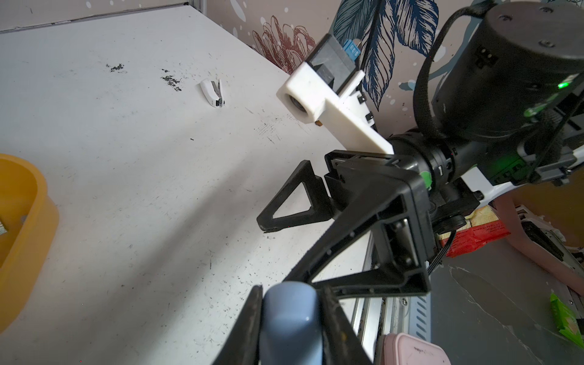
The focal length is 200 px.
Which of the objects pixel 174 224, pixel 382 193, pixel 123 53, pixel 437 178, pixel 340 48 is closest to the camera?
pixel 382 193

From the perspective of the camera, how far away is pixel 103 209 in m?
0.259

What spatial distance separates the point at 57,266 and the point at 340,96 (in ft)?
1.058

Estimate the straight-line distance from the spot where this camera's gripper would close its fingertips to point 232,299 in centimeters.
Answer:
20.0

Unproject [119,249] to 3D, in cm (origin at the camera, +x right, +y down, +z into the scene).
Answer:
(-20.3, 7.9, 24.3)

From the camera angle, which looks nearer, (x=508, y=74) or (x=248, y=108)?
(x=508, y=74)

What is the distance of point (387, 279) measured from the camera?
0.386 feet

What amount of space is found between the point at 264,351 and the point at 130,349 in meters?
0.234

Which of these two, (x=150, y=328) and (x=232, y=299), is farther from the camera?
(x=232, y=299)

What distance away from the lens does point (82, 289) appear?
21.5cm

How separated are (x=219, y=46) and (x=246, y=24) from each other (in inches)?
5.79

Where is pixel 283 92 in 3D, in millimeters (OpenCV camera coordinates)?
(-5, -54, 139)

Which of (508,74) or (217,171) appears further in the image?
(217,171)

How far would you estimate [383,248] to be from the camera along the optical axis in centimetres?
11.9

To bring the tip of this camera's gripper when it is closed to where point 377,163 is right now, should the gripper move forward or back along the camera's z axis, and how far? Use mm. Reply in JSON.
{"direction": "forward", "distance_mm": 38}

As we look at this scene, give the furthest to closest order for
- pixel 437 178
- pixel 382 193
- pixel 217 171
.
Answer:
1. pixel 217 171
2. pixel 437 178
3. pixel 382 193

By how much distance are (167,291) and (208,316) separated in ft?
0.178

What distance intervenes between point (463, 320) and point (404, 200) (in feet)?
1.375

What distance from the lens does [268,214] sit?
0.671 ft

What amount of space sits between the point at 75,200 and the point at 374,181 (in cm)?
34.3

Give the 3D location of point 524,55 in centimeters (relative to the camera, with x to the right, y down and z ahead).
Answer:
(11.9, -5.8, 10.4)

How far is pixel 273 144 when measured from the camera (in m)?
0.426

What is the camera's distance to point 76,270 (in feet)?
0.723

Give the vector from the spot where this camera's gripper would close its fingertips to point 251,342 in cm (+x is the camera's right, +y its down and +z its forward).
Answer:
(-1.1, -0.4, -3.2)

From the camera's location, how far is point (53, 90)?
31.8 cm

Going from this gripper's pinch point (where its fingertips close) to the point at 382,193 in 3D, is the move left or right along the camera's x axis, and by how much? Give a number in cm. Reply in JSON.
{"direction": "right", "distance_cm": 4.7}

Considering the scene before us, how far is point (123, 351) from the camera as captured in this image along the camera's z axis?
0.662 feet
